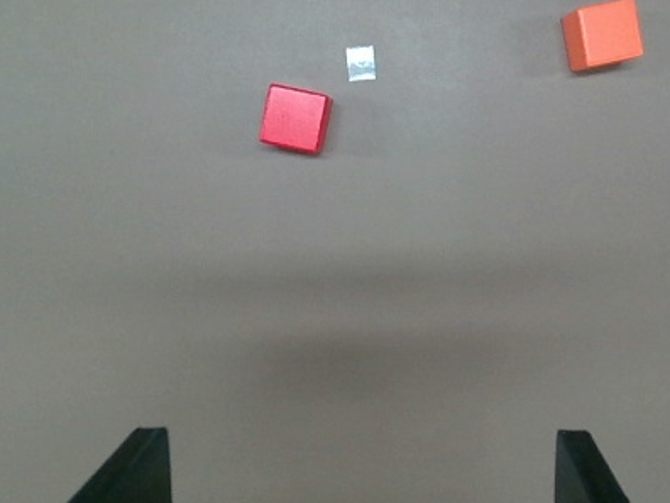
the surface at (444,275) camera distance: 23.8 in.
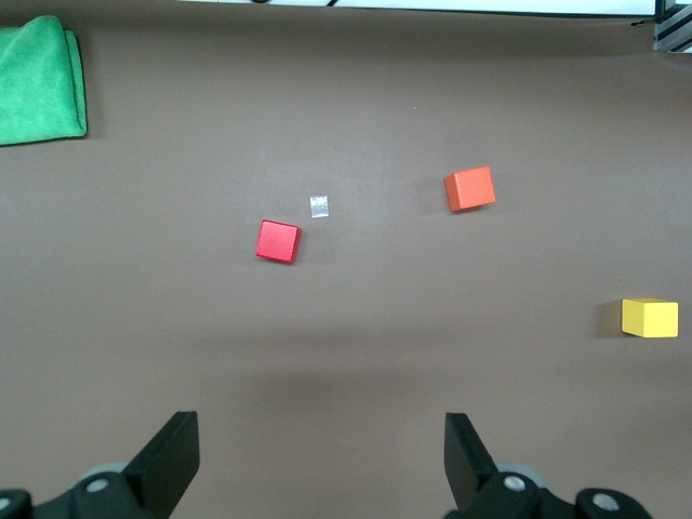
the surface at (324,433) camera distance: 24.2 in.
